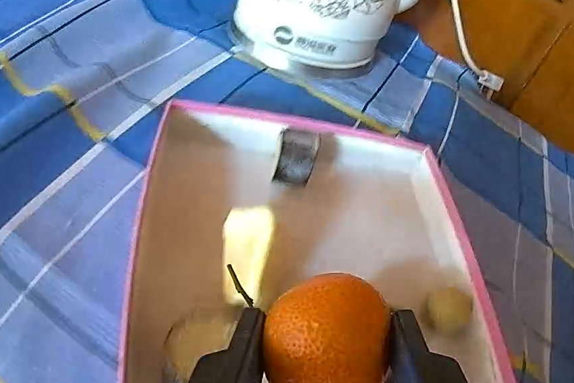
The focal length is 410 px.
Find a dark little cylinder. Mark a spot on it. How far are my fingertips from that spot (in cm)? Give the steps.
Where the fingertips would meet: at (325, 319), depth ≈ 13.1 cm
Dark little cylinder: at (298, 157), depth ≈ 24.4 cm
Forward = object depth − fingertip depth = 24.4 − 13.1 = 11.3 cm
Right of the fingertips ≈ -1.6 cm
Down from the fingertips ≈ -6.7 cm
Straight-line distance = √(forward² + right² + down²) = √(11.3² + (-1.6)² + (-6.7)²) = 13.2 cm
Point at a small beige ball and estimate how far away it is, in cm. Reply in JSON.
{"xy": [450, 309], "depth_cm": 22.0}
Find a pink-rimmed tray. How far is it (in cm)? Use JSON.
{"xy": [448, 210], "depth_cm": 26.2}
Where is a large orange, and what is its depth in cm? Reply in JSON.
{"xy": [326, 345], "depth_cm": 9.5}
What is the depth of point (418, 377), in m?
0.08
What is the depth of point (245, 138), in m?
0.26
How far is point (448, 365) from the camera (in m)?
0.09
